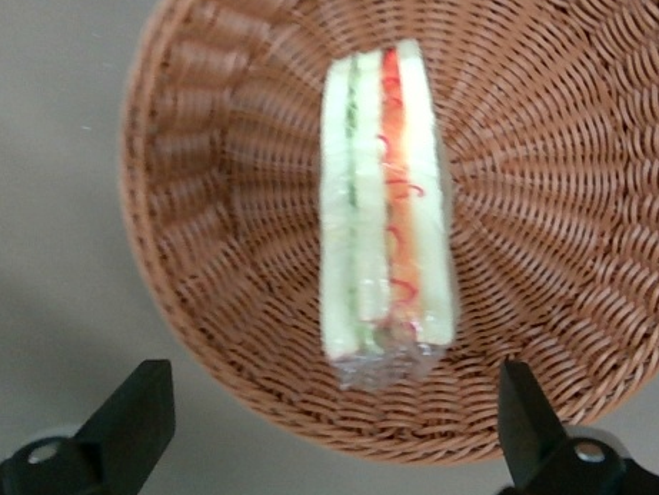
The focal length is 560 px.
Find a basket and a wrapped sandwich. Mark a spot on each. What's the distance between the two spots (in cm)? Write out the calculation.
Basket: at (591, 128), depth ≈ 28.9 cm
Wrapped sandwich: at (385, 228), depth ≈ 20.9 cm
Difference in the image plane ≈ 11.8 cm
Depth difference = 28.9 - 20.9 = 8.0 cm
Straight-line distance = √(difference in the image plane² + depth difference²) = √(11.8² + 8.0²) = 14.3 cm
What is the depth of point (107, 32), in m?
0.308
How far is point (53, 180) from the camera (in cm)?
32.6
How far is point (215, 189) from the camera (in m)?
0.306
